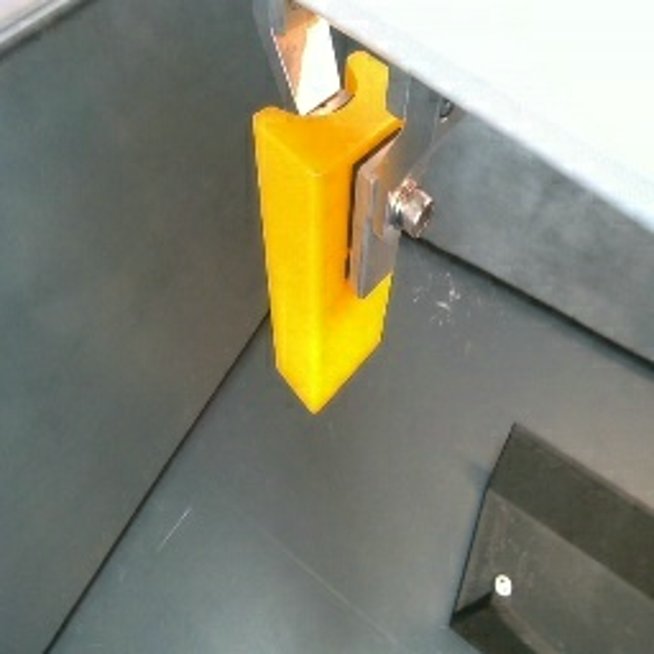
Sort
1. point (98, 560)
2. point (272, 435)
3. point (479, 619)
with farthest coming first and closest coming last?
point (272, 435)
point (98, 560)
point (479, 619)

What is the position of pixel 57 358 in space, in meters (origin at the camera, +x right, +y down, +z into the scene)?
(-0.165, 0.014, 0.249)

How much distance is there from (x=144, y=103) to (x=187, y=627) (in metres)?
0.272

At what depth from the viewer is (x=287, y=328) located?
169mm

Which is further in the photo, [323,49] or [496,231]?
[496,231]

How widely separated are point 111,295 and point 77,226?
38 mm

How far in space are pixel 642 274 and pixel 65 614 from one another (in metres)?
0.467

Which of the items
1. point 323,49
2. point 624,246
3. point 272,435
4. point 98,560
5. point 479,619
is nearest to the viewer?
point 323,49

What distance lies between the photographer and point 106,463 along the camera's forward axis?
26.5 centimetres

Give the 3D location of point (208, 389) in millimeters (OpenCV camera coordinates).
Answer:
(-87, 35, 314)

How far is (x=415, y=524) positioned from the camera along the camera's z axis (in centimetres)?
28.3

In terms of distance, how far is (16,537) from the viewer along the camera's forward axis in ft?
0.765

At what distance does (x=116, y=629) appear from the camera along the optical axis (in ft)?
0.829

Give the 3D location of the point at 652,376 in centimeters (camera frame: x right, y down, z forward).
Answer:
(28.4, 3.0, 33.7)

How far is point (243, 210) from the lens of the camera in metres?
0.340

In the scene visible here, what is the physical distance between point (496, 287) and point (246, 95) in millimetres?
263

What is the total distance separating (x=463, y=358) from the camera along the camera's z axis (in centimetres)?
34.3

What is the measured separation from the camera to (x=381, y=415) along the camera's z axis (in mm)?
320

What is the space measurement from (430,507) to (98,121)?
30.7cm

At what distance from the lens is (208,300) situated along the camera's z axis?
316 mm

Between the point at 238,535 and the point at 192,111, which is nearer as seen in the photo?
the point at 238,535

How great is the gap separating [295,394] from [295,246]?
19.9 centimetres

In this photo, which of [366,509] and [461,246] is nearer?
[366,509]
